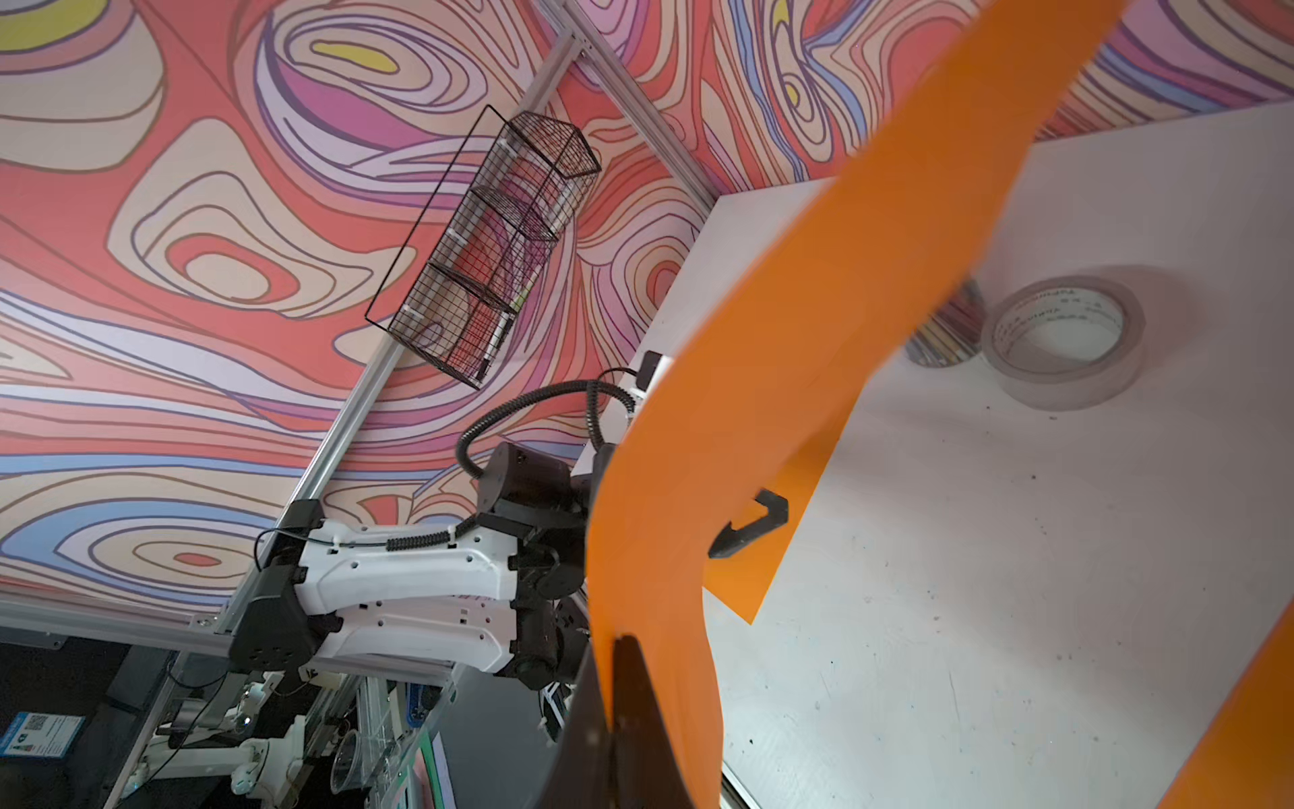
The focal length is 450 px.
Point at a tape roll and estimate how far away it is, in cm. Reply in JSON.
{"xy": [1062, 332], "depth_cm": 41.1}
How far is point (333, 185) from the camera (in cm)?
62.3
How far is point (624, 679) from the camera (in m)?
0.08
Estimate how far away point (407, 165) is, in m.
0.66
